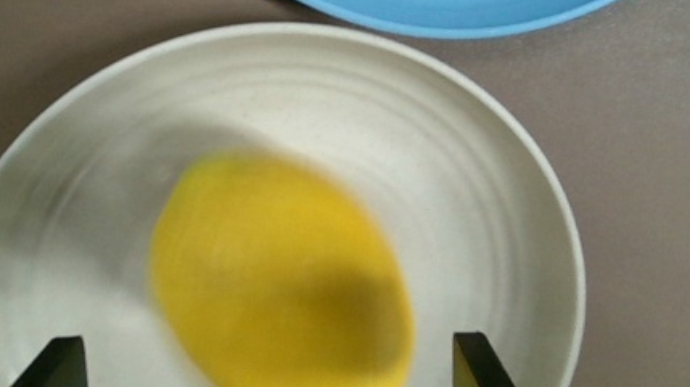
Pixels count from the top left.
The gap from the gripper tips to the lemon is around 3.8 centimetres.
